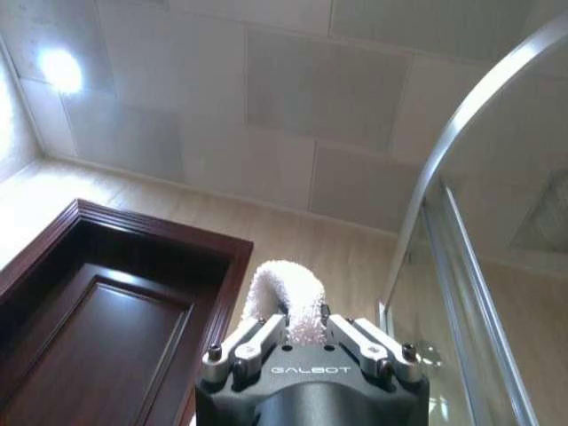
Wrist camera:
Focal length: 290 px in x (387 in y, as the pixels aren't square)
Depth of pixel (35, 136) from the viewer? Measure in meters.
1.444 m
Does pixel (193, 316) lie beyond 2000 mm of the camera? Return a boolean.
false
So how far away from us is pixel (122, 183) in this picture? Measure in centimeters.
141.1 cm
